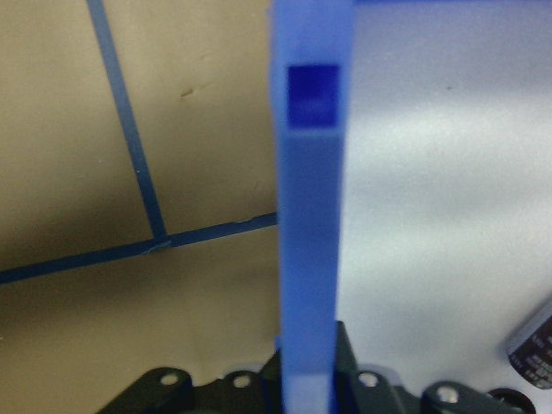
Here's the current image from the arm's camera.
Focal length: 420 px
What's the straight distance from the spot at pixel <214, 253> over to the spot at pixel <45, 327>? [inches] No need to be exact. Tell me briefly.
About 6in.

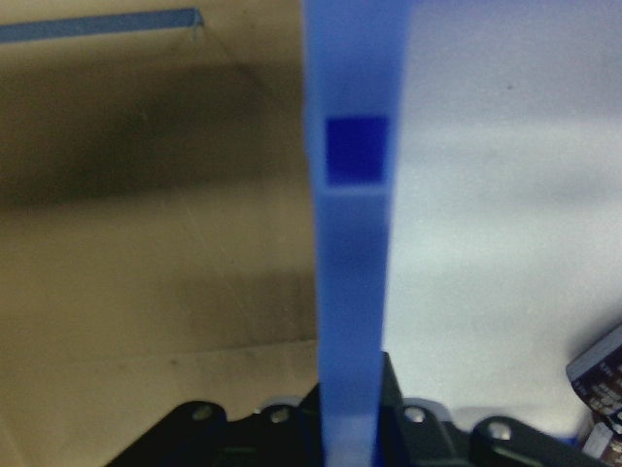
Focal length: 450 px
What's the straight distance from the spot at pixel <421, 363> over to the spot at pixel <492, 448>? [inches] No need to be exact. Tell me briefly.
About 9in.

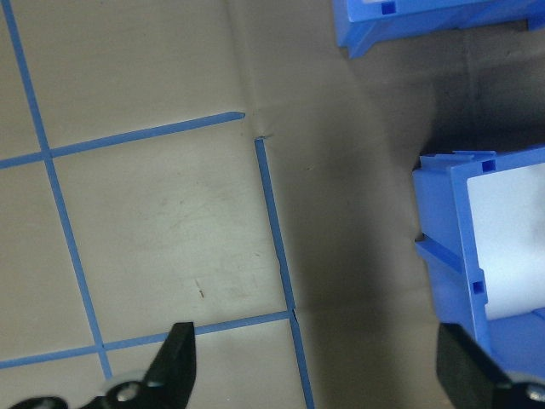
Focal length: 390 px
What's the straight distance from the spot at pixel <88, 147> over to the spot at pixel <97, 128>? [inches] No need to be exact. Tell me briefly.
About 1in.

